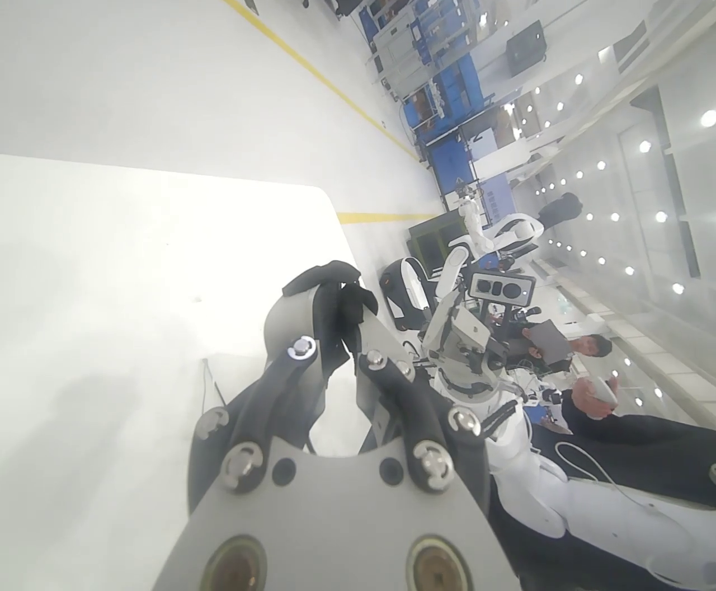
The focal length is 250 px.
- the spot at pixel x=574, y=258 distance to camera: 6.72 meters
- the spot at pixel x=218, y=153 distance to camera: 1.27 meters
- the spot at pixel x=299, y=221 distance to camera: 0.58 meters
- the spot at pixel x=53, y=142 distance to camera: 0.77 meters
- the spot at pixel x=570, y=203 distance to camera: 1.64 meters
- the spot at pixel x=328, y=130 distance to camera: 2.37 meters
